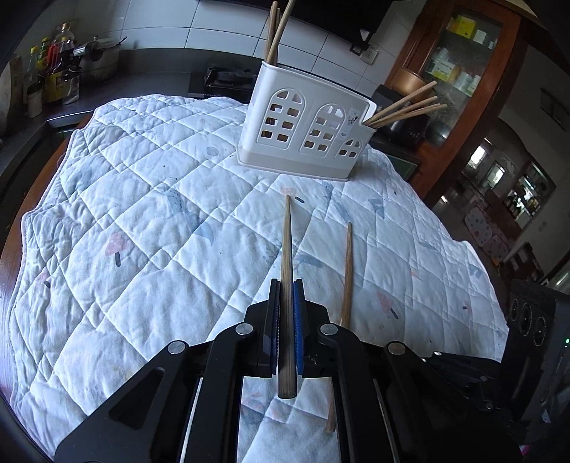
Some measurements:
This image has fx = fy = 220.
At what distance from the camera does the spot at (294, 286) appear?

114 mm.

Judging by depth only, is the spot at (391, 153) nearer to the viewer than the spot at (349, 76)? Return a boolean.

True

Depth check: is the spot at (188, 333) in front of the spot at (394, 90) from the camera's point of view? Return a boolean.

True

